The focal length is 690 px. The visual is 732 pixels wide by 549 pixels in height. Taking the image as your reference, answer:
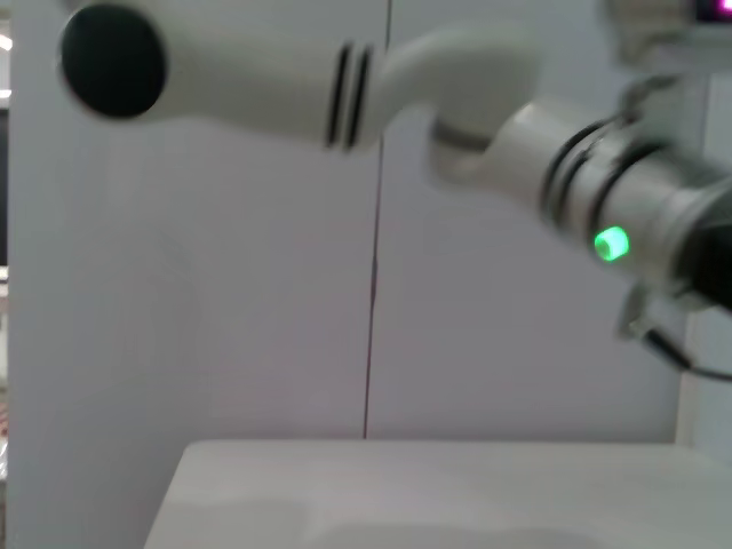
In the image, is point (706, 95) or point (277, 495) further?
point (706, 95)

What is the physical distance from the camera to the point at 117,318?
2.147ft

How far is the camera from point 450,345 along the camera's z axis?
71.2cm

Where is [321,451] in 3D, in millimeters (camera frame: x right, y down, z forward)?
(-50, 167, 664)

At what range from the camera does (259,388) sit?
2.245ft

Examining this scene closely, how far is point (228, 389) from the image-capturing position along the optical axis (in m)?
0.679

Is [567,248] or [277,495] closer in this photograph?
[277,495]

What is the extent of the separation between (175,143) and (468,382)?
1.227ft

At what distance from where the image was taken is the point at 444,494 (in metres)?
0.586

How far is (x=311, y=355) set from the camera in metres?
0.688

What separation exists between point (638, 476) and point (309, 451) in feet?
1.031

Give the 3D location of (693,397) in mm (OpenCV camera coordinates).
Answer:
(347, 132, 759)

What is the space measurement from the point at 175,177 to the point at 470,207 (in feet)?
0.942

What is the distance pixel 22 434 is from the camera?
0.658 m

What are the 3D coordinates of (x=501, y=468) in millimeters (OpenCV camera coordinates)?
(120, 181, 656)

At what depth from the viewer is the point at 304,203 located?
2.187ft

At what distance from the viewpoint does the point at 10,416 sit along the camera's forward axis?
656 millimetres

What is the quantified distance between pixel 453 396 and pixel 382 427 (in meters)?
0.080

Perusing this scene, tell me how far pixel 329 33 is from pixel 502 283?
0.298 meters

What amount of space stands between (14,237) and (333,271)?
0.291 metres
